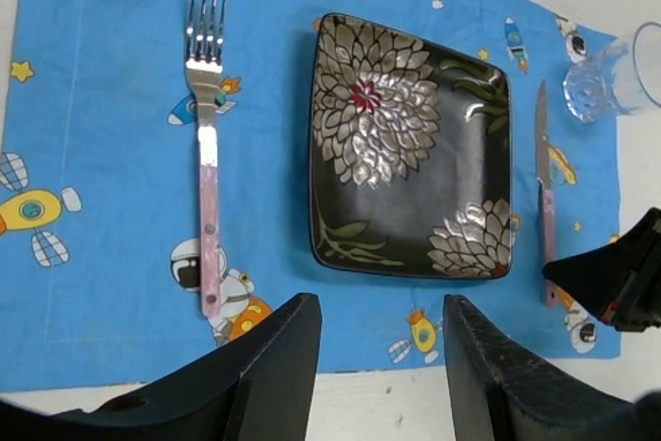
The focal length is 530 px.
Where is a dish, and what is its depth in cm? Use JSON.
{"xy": [409, 157], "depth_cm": 43.0}
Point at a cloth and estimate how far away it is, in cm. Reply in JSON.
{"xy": [91, 305], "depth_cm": 30.9}
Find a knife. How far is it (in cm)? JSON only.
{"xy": [544, 167], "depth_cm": 51.6}
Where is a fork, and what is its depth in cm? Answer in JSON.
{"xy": [204, 37], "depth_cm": 35.4}
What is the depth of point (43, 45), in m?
0.306
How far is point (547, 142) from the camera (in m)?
0.524
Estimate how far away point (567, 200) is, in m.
0.534
